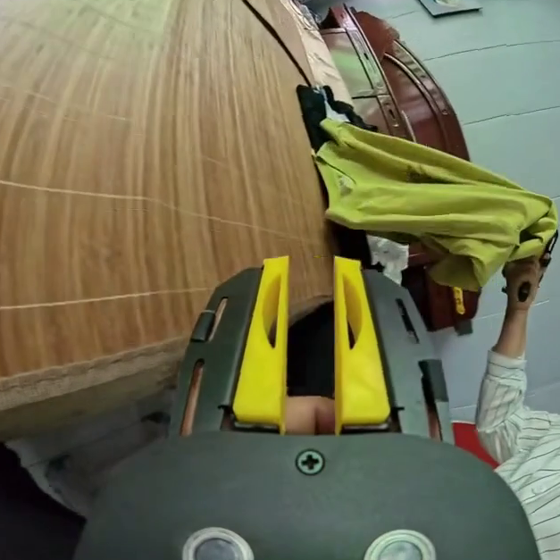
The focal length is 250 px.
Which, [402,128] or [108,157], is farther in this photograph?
[402,128]

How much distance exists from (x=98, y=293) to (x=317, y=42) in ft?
5.73

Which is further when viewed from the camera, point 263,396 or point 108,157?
point 108,157

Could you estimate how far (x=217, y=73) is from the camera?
297mm

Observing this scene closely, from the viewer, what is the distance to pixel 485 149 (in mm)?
1071

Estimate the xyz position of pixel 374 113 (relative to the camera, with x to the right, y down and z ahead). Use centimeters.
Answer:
(51.3, -93.3, 115.5)

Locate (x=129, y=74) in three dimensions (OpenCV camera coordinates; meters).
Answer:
(-0.151, -0.189, 0.166)

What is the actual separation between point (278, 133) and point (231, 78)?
0.486 ft

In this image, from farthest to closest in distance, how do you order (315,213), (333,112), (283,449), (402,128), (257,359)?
(402,128) > (333,112) > (315,213) > (257,359) > (283,449)

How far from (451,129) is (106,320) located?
1.71m

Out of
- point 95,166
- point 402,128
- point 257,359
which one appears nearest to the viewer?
point 257,359

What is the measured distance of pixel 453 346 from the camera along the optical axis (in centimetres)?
127.4

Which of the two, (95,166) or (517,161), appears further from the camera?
(517,161)

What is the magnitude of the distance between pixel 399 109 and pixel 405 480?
1.64m

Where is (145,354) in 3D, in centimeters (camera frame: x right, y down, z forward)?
(-9.8, 5.4, 16.6)

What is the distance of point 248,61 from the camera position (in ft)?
1.30

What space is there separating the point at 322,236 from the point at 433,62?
1.82 m

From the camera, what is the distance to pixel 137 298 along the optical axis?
0.17 meters

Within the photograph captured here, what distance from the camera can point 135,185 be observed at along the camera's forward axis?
17.4 centimetres

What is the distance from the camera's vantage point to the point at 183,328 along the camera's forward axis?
19.9 cm

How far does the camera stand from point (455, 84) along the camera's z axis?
1.09 m

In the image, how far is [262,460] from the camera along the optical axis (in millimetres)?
49

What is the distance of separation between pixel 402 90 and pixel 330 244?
54.52 inches
